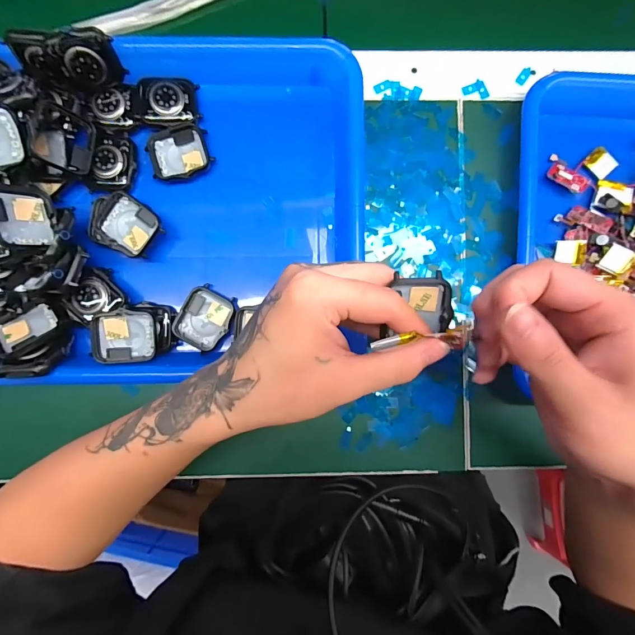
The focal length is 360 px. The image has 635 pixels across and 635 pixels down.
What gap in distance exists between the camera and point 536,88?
26.8 centimetres

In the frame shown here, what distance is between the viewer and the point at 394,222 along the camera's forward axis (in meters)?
0.291

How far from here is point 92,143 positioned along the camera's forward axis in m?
0.272

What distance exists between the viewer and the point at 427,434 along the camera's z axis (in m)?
0.290

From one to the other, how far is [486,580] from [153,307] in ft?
1.279

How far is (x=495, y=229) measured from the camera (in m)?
0.292

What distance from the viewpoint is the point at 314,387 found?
176 mm

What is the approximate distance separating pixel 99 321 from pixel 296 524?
0.920 ft

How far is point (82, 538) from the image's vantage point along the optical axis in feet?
0.716

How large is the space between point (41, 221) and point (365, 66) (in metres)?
0.271

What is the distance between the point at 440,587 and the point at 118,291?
13.92 inches

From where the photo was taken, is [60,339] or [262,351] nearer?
[262,351]

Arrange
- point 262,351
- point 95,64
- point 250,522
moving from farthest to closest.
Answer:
point 250,522
point 95,64
point 262,351

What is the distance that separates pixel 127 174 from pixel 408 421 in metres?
0.293

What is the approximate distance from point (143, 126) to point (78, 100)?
1.88 inches

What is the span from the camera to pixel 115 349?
26.4 cm

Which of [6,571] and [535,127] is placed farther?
[535,127]

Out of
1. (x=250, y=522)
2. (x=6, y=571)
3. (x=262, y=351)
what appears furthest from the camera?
(x=250, y=522)

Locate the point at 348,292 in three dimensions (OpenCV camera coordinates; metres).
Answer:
(0.015, -0.012, 0.169)

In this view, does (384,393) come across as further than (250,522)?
No

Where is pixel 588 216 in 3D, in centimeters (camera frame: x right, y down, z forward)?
(21.1, -7.9, 27.9)

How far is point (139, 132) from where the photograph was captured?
11.08 inches

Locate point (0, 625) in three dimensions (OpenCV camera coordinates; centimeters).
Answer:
(-17.8, 17.3, 20.2)
